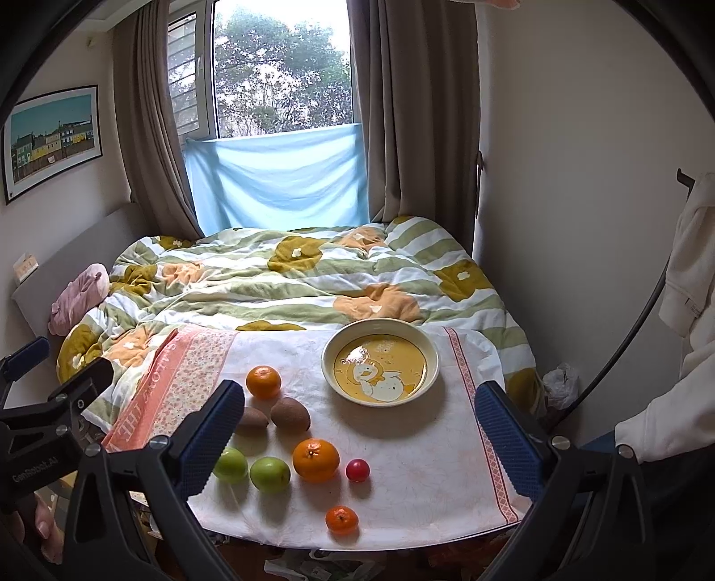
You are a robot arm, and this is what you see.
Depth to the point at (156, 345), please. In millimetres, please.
777
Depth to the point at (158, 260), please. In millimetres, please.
1142
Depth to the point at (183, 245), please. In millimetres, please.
1399
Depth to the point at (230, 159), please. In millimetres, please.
1363
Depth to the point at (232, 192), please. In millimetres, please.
1482
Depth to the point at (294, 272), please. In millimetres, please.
1055
